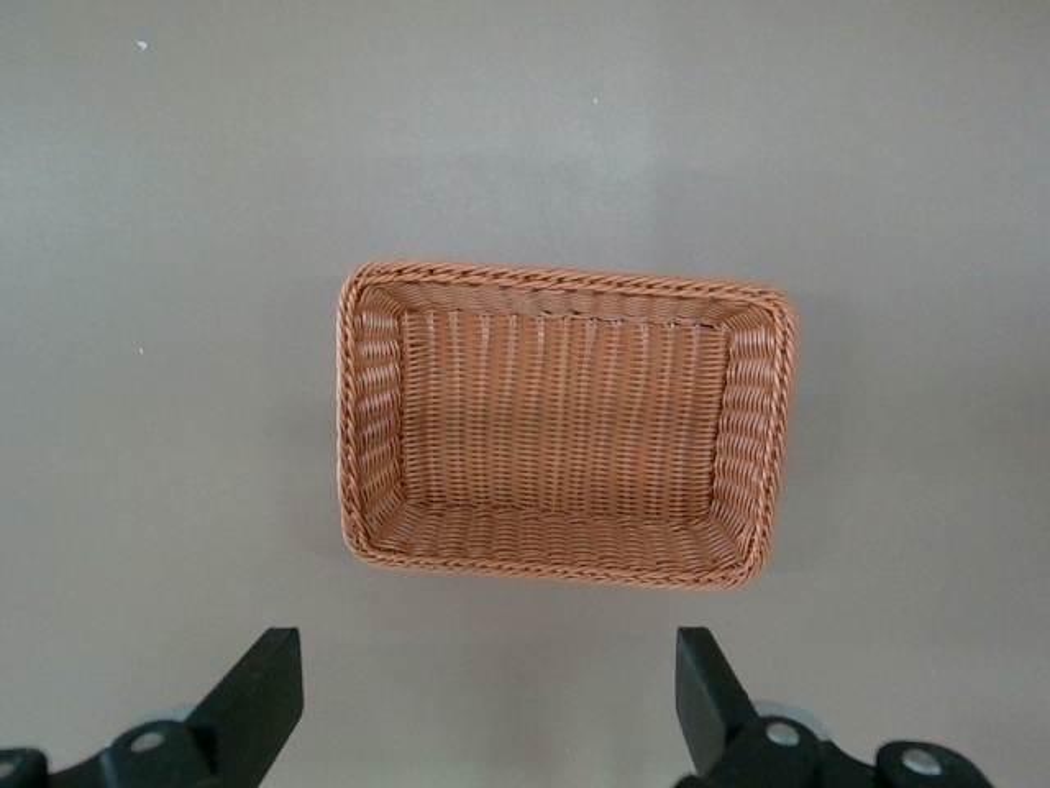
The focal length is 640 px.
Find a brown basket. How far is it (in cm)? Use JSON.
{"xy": [548, 422], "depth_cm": 54.4}
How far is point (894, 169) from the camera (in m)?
0.505
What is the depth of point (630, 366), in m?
0.534
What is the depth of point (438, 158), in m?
0.512
